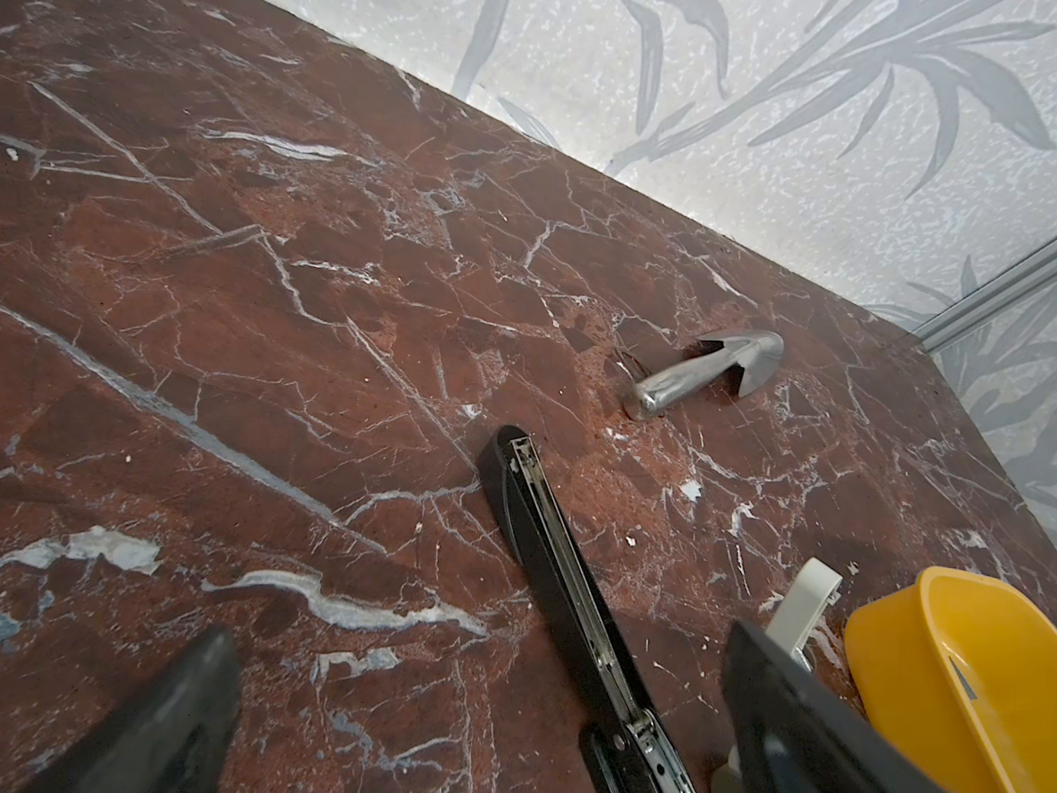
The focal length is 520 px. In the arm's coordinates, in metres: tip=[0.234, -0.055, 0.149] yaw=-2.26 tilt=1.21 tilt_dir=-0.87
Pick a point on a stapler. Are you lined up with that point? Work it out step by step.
Stapler: at (565, 586)
Going straight down, the gripper lands at: (308, 745)
Offset right in the picture ≈ 0.107 m
Offset up in the picture ≈ 0.061 m
Picture right, in the arm's axes = (cos(yaw), sin(yaw)) = (cos(-2.26), sin(-2.26)) = (-0.636, -0.772)
Picture up, in the arm's axes = (-sin(yaw), cos(yaw)) = (0.772, -0.636)
Move = offset right × picture right + offset up × picture up = 0.107 × (-0.636, -0.772) + 0.061 × (0.772, -0.636) = (-0.021, -0.121) m
New position = tip + move = (0.234, -0.055) + (-0.021, -0.121) = (0.213, -0.176) m
Length of the move = √((-0.021)² + (-0.121)²) = 0.123 m
Lined up (within 0.02 m)? 0.123 ≥ 0.02, so no
